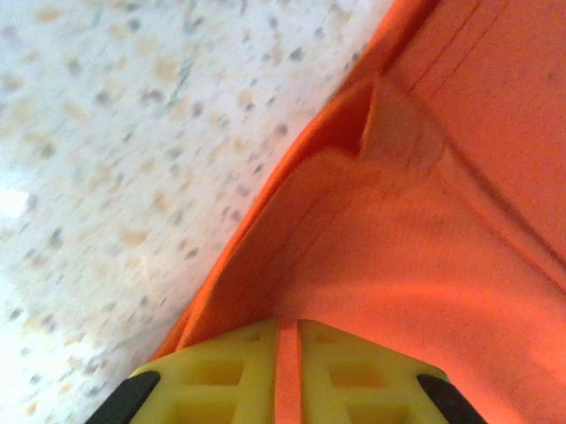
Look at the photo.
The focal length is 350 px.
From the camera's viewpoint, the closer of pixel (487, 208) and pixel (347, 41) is pixel (347, 41).
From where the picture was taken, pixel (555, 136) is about 0.105 m away.
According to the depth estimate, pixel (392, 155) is 0.085 m from the camera.
